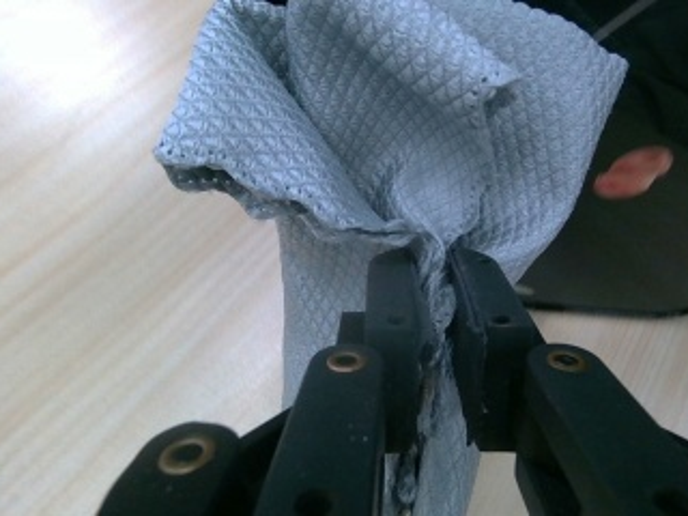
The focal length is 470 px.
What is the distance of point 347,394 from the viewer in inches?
2.48

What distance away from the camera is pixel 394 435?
73 millimetres

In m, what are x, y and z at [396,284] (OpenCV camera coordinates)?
(0.010, 0.005, 0.088)

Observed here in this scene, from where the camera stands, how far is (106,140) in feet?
0.714

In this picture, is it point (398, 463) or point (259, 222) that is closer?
point (398, 463)

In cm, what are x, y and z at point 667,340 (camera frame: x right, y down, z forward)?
(13.3, 3.4, 17.9)

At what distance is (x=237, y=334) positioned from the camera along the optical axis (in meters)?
0.181

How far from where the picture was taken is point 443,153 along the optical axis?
0.097 m

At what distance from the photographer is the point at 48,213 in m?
0.201

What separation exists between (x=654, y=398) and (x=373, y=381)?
0.527 feet

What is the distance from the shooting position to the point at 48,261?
0.632ft

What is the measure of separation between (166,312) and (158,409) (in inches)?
1.40

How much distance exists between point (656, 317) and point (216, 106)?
7.35 inches

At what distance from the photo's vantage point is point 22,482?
16.0 cm

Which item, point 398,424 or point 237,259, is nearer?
point 398,424

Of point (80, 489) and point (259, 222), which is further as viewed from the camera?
point (259, 222)

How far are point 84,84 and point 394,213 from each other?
200 mm

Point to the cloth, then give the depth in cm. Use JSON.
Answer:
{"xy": [403, 138], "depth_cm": 9.8}
